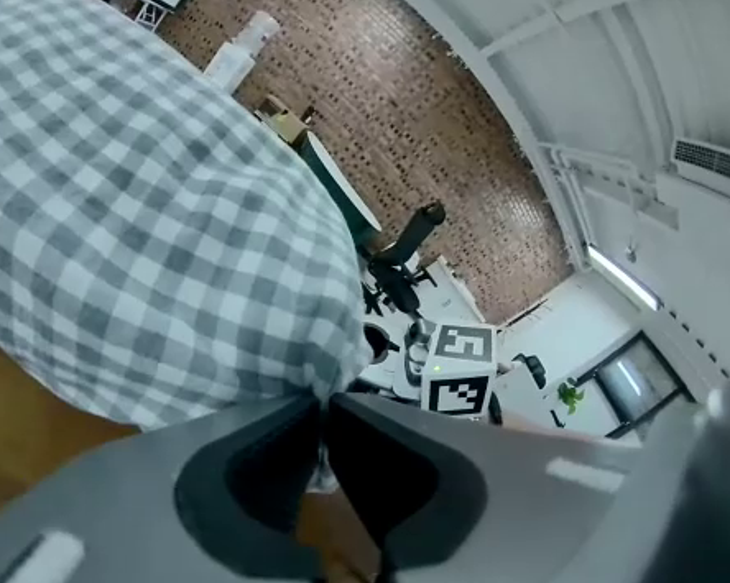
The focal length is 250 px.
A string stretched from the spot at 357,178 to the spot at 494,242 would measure 7.2 ft.
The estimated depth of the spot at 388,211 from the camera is 10.2 ft.
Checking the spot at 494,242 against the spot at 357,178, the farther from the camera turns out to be the spot at 494,242.
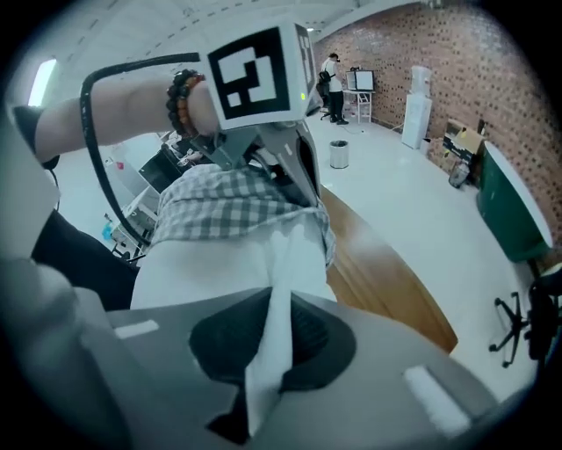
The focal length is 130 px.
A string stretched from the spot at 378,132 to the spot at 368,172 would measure 5.2 ft.
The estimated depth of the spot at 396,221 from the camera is 3.3 ft.
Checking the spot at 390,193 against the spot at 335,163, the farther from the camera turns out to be the spot at 335,163.
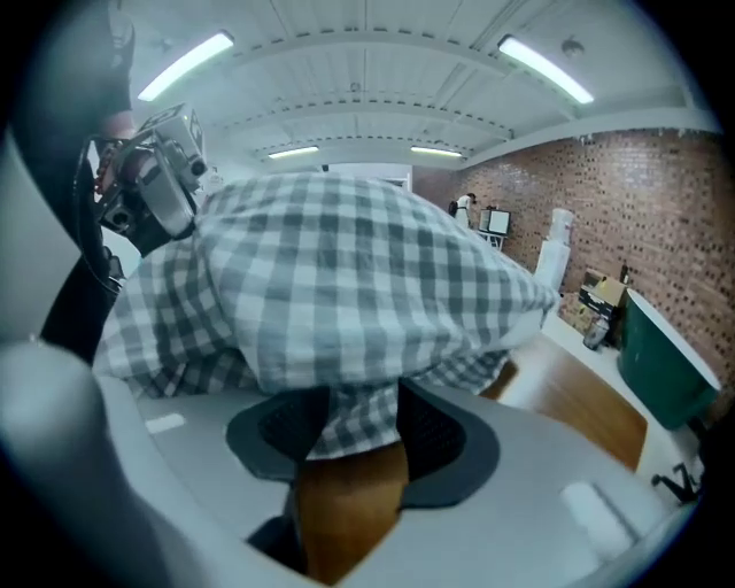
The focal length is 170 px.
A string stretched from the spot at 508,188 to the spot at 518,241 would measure 3.6 ft.
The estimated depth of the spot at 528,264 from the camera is 7.9 ft.
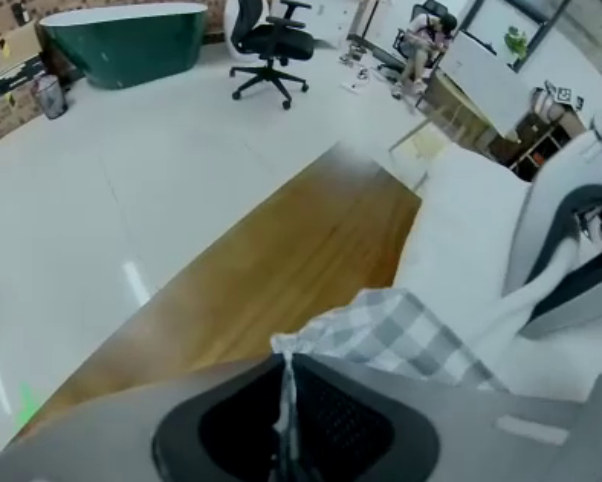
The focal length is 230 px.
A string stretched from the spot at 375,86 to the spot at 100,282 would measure 10.1 ft.
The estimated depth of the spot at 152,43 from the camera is 4.1 ft.
